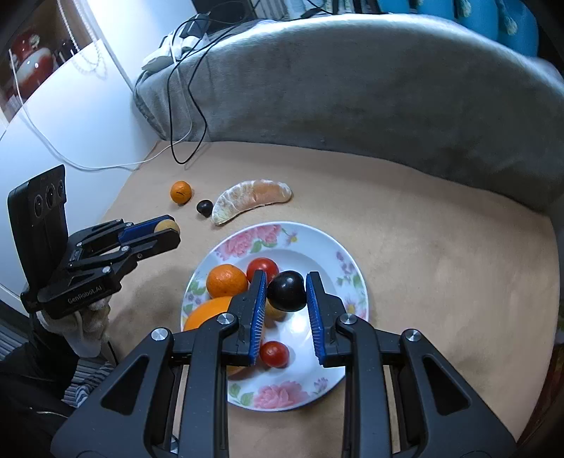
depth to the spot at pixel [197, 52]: 249 millimeters
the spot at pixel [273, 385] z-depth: 142 millimeters
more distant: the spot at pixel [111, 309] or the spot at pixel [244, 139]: The spot at pixel [244, 139]
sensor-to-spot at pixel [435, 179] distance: 227 millimeters
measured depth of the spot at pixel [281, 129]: 313 millimeters
